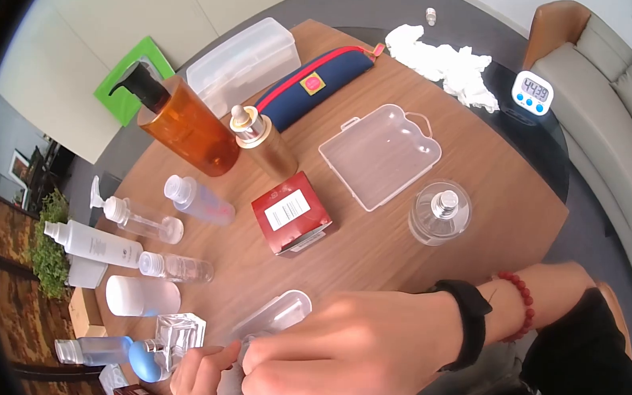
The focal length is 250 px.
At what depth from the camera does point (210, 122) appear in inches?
10.26

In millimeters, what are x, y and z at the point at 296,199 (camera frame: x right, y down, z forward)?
(-18, 2, 226)

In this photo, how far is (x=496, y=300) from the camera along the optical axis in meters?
0.13

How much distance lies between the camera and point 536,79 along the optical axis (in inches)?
8.58

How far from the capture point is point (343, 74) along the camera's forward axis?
0.31m

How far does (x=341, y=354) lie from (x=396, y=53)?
382 millimetres

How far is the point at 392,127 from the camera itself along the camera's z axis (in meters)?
0.28

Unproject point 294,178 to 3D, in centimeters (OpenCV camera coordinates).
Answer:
(-2.1, -1.8, 23.8)

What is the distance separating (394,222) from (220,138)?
23.5 cm

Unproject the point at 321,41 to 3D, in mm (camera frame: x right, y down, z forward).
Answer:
(1, -278, 374)

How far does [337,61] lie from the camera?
298mm

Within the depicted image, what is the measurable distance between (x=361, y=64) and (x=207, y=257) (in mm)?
336

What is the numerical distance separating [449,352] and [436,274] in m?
0.11

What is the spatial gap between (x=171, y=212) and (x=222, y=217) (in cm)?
10.6

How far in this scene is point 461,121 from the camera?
260 millimetres

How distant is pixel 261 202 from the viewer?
235 mm

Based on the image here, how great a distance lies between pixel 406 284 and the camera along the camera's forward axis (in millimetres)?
220
